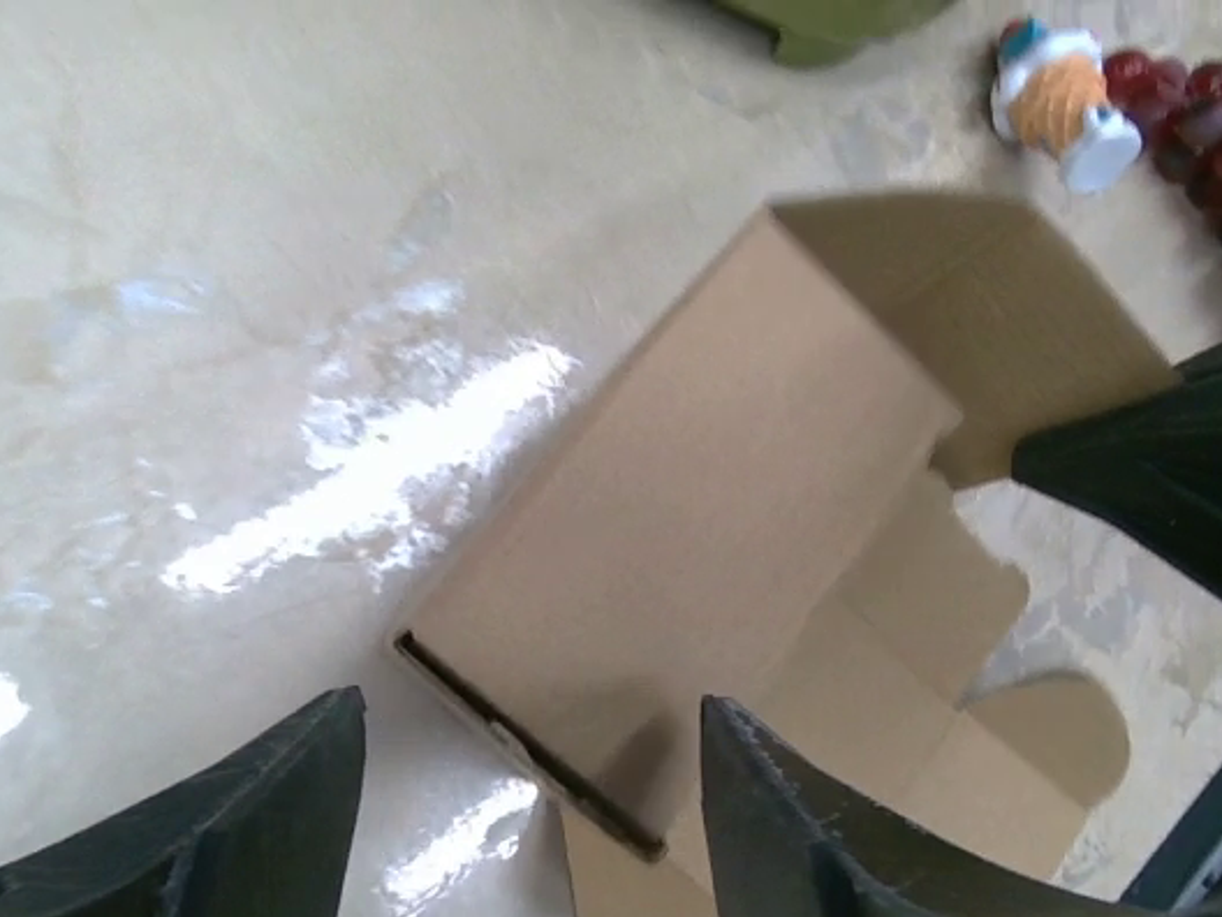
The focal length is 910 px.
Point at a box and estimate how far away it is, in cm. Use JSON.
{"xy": [737, 531], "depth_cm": 16.5}
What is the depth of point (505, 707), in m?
0.154
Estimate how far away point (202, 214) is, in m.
0.241
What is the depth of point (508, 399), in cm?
26.7
